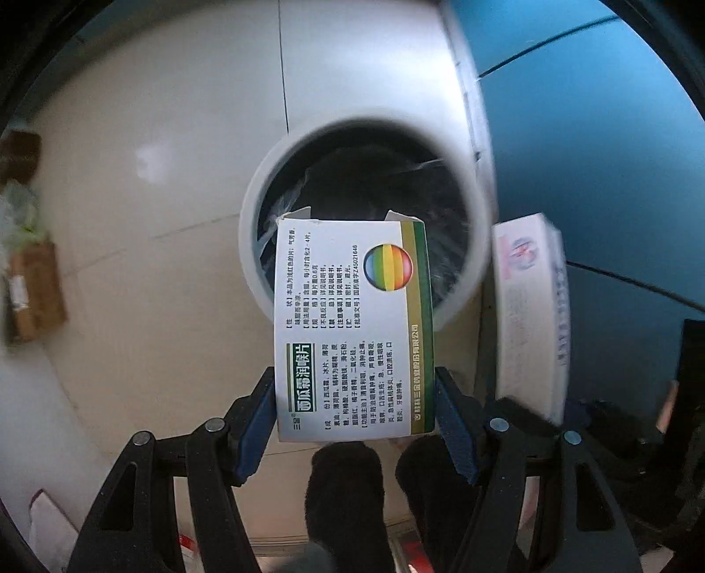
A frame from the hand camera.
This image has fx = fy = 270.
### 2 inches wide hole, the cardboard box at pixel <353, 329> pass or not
No.

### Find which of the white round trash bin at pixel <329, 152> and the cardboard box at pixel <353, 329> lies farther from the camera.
My answer is the white round trash bin.

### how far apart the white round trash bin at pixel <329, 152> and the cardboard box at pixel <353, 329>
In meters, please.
Roughly 0.233 meters.

